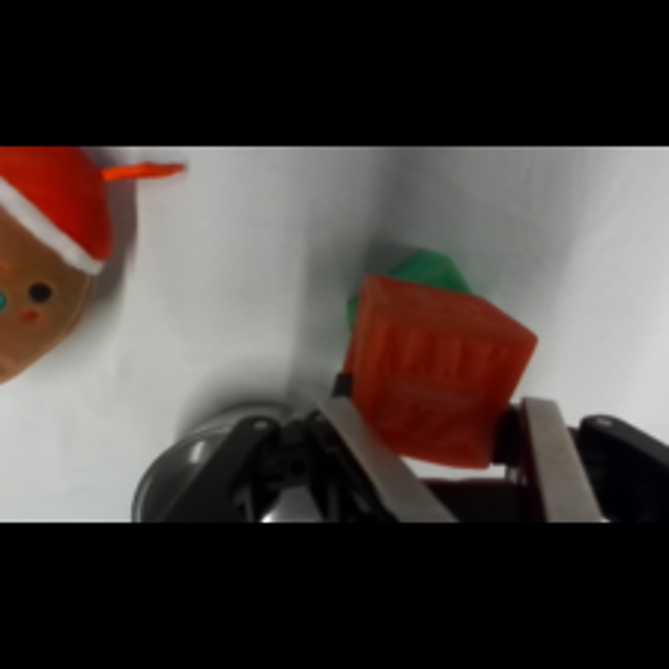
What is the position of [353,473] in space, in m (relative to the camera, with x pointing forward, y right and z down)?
(0.085, 0.004, 0.032)

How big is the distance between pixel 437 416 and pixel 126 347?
193 millimetres

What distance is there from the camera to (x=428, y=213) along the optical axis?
0.668 ft

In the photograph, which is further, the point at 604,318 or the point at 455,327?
the point at 604,318

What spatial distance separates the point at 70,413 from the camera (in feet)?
0.772

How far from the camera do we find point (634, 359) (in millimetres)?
229

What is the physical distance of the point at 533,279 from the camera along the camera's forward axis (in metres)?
0.215

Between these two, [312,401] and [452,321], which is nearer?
[452,321]

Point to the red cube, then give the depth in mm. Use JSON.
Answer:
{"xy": [437, 368], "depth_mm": 119}

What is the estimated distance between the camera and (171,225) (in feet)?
0.668

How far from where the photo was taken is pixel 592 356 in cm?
22.8

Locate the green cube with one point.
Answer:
[425,270]

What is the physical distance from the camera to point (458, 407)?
122 mm

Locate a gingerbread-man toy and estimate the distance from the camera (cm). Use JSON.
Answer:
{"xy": [46, 255], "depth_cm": 15.7}

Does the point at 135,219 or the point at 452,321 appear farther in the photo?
the point at 135,219

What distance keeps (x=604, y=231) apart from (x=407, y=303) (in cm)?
16.0

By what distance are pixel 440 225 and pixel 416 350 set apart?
0.381ft

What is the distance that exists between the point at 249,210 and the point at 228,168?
0.078 feet

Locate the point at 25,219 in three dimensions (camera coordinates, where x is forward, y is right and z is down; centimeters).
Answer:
(15.1, -13.0, -5.0)

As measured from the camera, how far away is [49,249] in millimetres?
157
